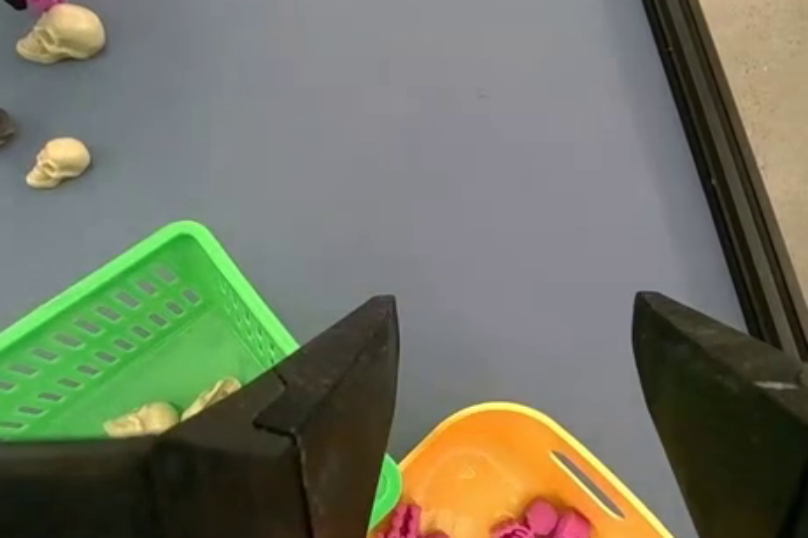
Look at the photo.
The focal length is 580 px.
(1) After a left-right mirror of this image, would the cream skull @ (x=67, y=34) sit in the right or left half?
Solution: right
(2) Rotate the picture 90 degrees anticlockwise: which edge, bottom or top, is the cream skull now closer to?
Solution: bottom
